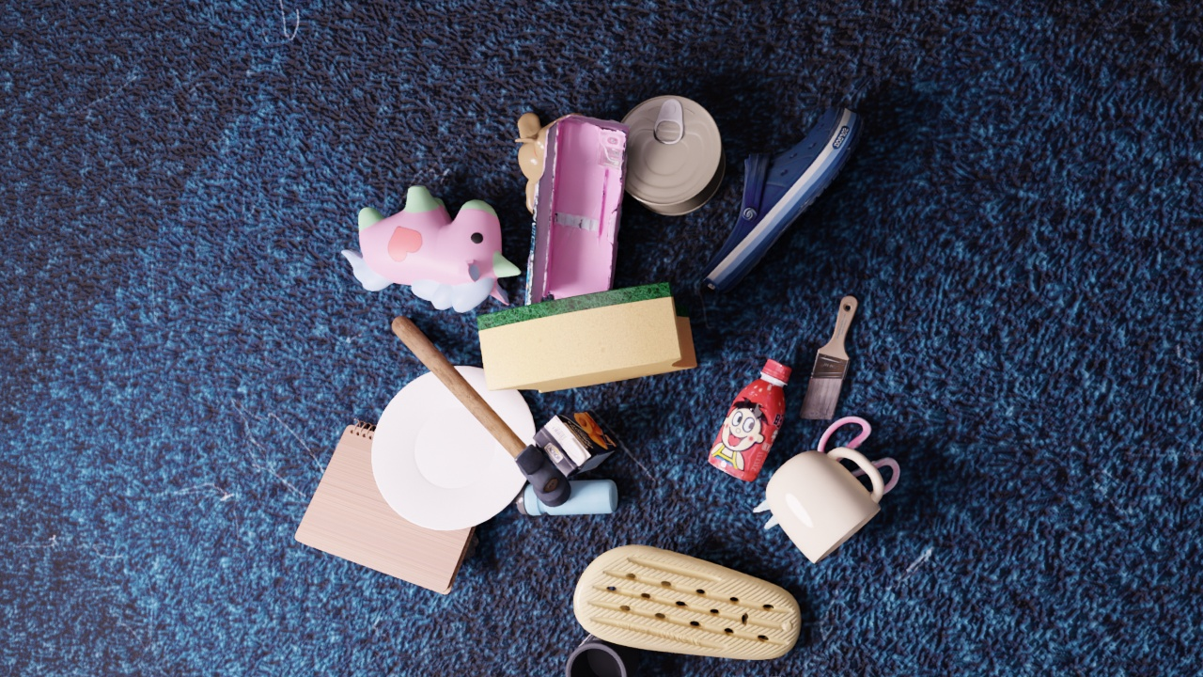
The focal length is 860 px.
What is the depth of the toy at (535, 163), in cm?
104.5
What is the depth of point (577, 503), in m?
1.028
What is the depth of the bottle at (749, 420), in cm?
98.7
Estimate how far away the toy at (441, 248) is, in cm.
107.7
